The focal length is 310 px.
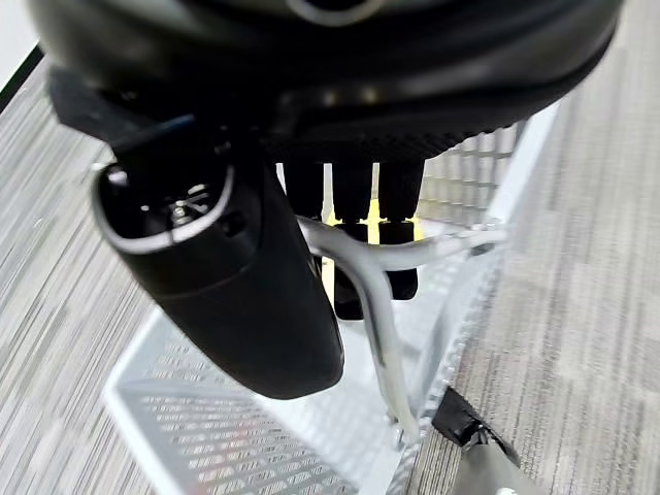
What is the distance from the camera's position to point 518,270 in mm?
599

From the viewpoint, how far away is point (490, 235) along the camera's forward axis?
221mm

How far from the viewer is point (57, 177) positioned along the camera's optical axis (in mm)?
1106

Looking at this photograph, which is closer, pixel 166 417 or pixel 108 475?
pixel 166 417

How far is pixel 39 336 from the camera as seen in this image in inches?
34.76

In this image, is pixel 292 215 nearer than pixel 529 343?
Yes

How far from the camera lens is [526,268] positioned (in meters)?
0.597

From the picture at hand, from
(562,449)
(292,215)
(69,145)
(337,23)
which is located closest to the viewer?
(337,23)

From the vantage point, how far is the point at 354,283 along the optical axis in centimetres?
10.5

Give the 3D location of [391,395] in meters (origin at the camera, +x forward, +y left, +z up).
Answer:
(0.169, -0.034, -0.076)

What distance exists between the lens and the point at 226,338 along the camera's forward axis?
69 mm

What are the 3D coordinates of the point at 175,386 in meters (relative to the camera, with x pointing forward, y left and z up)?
(0.333, 0.164, -0.140)

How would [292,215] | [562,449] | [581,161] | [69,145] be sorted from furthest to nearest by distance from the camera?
[69,145], [581,161], [562,449], [292,215]

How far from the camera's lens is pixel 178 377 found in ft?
1.106

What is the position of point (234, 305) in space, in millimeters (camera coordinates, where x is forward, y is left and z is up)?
(64, 19, -10)

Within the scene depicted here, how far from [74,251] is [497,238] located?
1170 millimetres

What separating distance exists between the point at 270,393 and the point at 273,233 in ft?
0.177

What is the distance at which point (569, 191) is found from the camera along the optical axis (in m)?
0.627

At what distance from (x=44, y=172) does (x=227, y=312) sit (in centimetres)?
151.6

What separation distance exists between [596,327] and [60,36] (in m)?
0.717

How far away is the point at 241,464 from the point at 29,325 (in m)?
1.015

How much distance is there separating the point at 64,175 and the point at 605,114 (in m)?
1.590

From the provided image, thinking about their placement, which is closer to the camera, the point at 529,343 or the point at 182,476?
the point at 182,476
